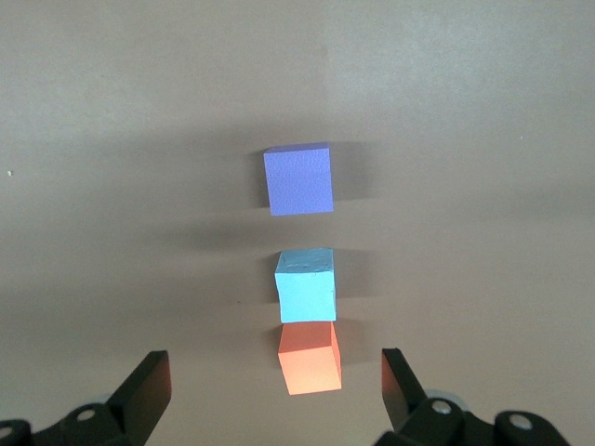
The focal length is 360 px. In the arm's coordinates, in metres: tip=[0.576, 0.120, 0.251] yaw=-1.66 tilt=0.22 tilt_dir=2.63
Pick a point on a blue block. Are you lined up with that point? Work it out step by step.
Blue block: at (306, 285)
Spot straight below the gripper: (308, 206)
Gap right in the image: about 0.001 m
Gap up in the image: about -0.068 m
Image right, in the arm's axes = (cos(yaw), sin(yaw)) = (cos(-1.66), sin(-1.66)) = (-0.089, -0.996)
Image up, in the arm's axes = (-sin(yaw), cos(yaw)) = (0.996, -0.089)
Move = gap right * image right + gap up * image up = 0.001 * (-0.089, -0.996) + (-0.068) * (0.996, -0.089) = (-0.068, 0.005) m
Goal = tip + move = (0.576, 0.120) + (-0.068, 0.005) = (0.508, 0.125) m
Length of the move = sqrt((-0.068)^2 + 0.005^2) = 0.068 m
Lined up (within 0.02 m)? 0.068 >= 0.02, so no
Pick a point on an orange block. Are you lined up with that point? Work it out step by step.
Orange block: at (311, 371)
Spot straight below the gripper: (308, 206)
Gap right in the image: about 0.008 m
Gap up in the image: about -0.176 m
Image right, in the arm's axes = (cos(yaw), sin(yaw)) = (cos(-1.66), sin(-1.66)) = (-0.089, -0.996)
Image up, in the arm's axes = (-sin(yaw), cos(yaw)) = (0.996, -0.089)
Move = gap right * image right + gap up * image up = 0.008 * (-0.089, -0.996) + (-0.176) * (0.996, -0.089) = (-0.176, 0.008) m
Goal = tip + move = (0.576, 0.120) + (-0.176, 0.008) = (0.400, 0.128) m
Length of the move = sqrt((-0.176)^2 + 0.008^2) = 0.176 m
Lined up (within 0.02 m)? 0.176 >= 0.02, so no
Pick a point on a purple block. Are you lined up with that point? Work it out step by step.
Purple block: at (297, 179)
Spot straight below the gripper: (308, 206)
Gap right in the image: about -0.006 m
Gap up in the image: about 0.044 m
Image right, in the arm's axes = (cos(yaw), sin(yaw)) = (cos(-1.66), sin(-1.66)) = (-0.089, -0.996)
Image up, in the arm's axes = (-sin(yaw), cos(yaw)) = (0.996, -0.089)
Move = gap right * image right + gap up * image up = -0.006 * (-0.089, -0.996) + 0.044 * (0.996, -0.089) = (0.044, 0.002) m
Goal = tip + move = (0.576, 0.120) + (0.044, 0.002) = (0.620, 0.122) m
Length of the move = sqrt(0.044^2 + 0.002^2) = 0.044 m
Lined up (within 0.02 m)? 0.044 >= 0.02, so no
